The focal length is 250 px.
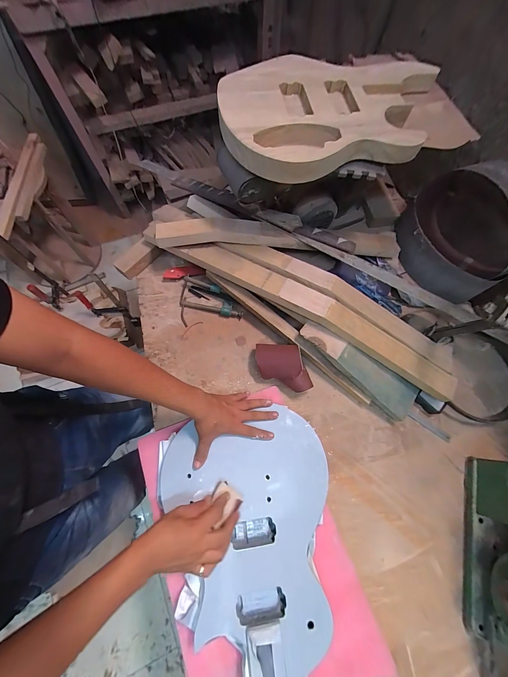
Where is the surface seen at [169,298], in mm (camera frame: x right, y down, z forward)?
(-227, -109, 680)

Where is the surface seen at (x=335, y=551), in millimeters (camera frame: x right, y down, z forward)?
(162, 425, 501)

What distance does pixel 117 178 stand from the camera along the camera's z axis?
1331 mm

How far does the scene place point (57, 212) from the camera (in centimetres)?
151.4

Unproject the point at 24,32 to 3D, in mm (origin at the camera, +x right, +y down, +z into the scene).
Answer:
(-796, -1064, 874)

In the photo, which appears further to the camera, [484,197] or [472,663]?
[484,197]

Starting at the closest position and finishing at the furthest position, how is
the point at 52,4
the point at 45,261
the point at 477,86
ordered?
the point at 477,86, the point at 52,4, the point at 45,261

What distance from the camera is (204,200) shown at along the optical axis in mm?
667

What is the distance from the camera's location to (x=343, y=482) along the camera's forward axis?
1.783ft

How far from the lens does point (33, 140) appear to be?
109.9cm

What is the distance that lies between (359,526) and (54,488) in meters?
0.564

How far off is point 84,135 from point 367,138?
1.394m

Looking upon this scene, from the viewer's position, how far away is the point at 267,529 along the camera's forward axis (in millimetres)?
473

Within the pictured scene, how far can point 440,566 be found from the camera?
1.604 ft

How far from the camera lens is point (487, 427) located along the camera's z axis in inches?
23.42

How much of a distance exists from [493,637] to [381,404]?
416 millimetres

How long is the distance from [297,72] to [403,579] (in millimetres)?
997

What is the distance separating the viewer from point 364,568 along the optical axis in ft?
1.614

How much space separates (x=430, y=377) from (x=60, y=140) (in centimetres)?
216.9

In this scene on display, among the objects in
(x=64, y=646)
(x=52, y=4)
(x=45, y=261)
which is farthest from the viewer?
(x=45, y=261)

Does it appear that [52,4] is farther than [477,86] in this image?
Yes

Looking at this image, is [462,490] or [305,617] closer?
[305,617]

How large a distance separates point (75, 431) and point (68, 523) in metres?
0.155
